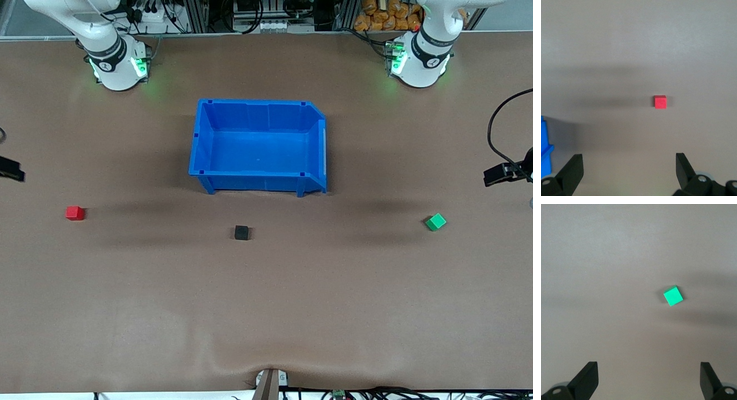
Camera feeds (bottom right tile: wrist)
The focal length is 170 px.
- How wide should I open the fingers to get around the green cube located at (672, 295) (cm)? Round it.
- 4 centimetres
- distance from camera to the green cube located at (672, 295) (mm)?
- 401 millimetres
